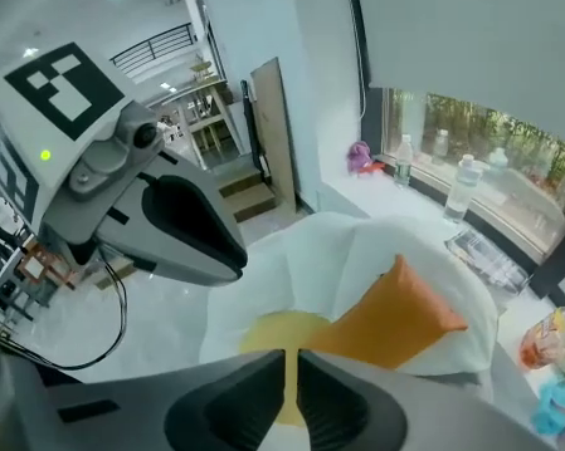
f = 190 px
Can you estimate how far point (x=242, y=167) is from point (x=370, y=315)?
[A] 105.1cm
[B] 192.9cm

[B] 192.9cm

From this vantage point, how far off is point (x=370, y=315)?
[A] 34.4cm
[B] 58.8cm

[A] 34.4cm

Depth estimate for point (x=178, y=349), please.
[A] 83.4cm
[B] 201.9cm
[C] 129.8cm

[A] 83.4cm

